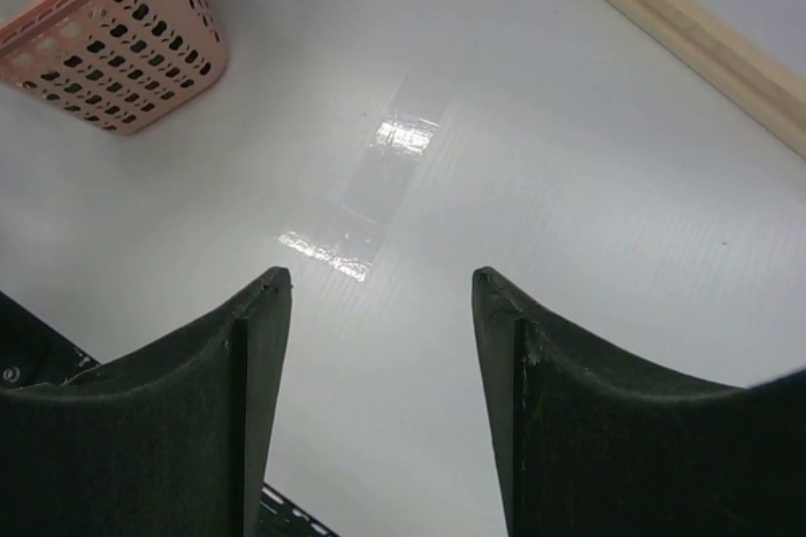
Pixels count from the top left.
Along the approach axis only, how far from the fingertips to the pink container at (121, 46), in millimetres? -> 291 mm
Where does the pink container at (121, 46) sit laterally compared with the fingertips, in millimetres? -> 210 mm left
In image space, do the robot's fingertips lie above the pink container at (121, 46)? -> no
